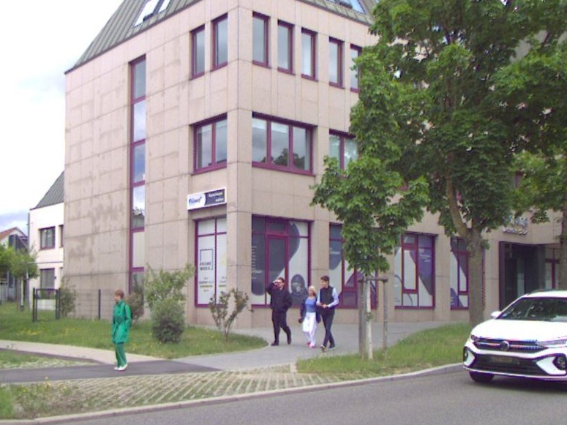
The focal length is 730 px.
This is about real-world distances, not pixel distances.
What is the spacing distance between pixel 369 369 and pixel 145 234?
618 inches

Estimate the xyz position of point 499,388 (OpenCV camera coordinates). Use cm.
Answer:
(318, 257, 1139)

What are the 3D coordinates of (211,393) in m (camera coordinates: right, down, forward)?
(-0.98, 2.36, 9.70)

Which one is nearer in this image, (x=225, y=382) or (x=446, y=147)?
(x=225, y=382)

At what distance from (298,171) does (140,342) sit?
31.5ft

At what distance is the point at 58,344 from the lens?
62.3 feet

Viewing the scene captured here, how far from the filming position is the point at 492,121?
732 inches

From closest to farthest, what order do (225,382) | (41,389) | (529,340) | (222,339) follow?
(41,389) → (225,382) → (529,340) → (222,339)

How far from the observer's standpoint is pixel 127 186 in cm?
2855

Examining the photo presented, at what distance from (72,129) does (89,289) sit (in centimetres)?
726

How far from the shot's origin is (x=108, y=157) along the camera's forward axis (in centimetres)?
2965

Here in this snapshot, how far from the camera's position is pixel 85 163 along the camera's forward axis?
102ft

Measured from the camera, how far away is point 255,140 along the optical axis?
2954 centimetres

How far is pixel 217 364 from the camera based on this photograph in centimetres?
1489

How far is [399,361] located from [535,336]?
9.48 ft

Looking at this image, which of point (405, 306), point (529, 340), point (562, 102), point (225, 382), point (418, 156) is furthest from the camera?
point (405, 306)

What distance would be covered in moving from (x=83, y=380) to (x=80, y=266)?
20142mm

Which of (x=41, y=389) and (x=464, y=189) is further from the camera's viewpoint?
(x=464, y=189)

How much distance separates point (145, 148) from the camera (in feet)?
90.7

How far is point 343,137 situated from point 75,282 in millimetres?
13006

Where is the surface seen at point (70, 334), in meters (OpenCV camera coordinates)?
(-6.30, 3.45, 20.72)

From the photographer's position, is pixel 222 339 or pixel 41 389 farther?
pixel 222 339

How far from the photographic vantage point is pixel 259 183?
2448 cm
